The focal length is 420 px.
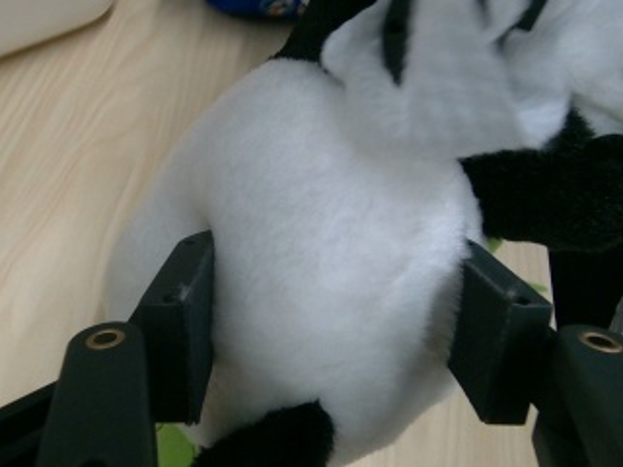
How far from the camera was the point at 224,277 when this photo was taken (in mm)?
85

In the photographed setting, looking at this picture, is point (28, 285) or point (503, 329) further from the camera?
point (28, 285)

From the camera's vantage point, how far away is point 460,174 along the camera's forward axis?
0.105 m

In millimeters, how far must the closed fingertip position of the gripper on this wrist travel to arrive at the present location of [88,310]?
126

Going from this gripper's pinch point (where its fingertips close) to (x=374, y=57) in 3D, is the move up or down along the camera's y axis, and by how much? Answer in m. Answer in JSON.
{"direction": "up", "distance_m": 0.048}

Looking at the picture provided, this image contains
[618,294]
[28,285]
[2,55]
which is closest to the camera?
[28,285]

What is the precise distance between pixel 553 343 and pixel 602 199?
0.055 m

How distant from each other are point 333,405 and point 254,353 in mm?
22

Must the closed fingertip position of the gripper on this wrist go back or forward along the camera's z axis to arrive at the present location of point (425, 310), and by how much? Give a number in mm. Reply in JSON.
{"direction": "back", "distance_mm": 26}

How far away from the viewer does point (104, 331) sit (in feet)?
0.215

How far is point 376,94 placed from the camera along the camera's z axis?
0.097 metres

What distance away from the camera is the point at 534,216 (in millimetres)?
116

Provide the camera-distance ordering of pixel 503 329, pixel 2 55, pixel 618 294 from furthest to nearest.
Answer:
pixel 618 294 → pixel 2 55 → pixel 503 329

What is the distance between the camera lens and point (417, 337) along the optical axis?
0.293ft

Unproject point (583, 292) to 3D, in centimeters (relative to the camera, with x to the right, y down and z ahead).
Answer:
(21.5, 4.7, 34.7)

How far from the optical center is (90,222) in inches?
7.79

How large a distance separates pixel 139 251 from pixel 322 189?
52 mm

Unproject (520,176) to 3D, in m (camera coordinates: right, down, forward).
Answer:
(0.055, -0.015, 0.115)

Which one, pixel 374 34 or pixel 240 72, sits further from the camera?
pixel 240 72

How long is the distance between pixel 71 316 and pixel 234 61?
171 millimetres

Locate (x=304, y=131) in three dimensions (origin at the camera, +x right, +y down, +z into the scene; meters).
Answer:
(-0.002, -0.025, 0.103)

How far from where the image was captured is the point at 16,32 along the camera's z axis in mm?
212

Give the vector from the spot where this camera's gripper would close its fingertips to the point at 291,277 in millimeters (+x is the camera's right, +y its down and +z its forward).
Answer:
(-7, 2, -20)

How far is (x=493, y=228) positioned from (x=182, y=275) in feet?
0.296

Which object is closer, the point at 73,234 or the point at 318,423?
the point at 318,423

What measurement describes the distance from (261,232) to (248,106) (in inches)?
1.40

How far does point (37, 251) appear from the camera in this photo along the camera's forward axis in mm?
188
